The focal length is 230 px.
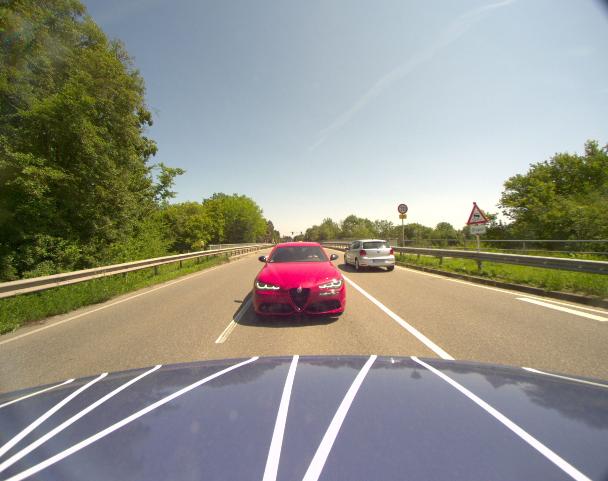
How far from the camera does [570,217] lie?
15.7 meters

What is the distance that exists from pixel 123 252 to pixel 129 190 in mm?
4977

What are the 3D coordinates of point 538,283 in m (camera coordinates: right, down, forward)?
(6.66, 1.23, 6.75)

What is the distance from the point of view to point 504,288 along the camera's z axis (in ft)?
22.2

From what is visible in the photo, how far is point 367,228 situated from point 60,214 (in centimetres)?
6245

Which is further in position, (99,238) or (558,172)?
(558,172)

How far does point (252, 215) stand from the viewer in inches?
2771

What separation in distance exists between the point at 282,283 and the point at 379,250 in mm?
5610

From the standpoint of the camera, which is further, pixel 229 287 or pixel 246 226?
pixel 246 226

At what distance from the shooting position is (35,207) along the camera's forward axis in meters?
7.27

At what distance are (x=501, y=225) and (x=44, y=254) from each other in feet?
111

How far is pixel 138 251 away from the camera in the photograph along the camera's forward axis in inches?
457

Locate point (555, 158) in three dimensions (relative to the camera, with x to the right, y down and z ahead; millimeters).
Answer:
(23170, -7537, 21996)

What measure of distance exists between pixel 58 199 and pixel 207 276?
6.44 metres

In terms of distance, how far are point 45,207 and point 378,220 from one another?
74.1 meters

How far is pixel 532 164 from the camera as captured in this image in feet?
84.5

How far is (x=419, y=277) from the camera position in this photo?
368 inches

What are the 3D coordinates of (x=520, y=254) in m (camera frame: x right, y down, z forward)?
(12.03, 0.81, 13.22)

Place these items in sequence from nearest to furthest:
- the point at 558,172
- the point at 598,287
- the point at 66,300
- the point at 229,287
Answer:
the point at 66,300
the point at 598,287
the point at 229,287
the point at 558,172

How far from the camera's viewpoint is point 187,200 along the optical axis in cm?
6218

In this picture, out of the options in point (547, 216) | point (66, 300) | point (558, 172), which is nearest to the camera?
point (66, 300)

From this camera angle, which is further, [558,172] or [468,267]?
[558,172]

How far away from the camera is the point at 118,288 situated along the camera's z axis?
649cm
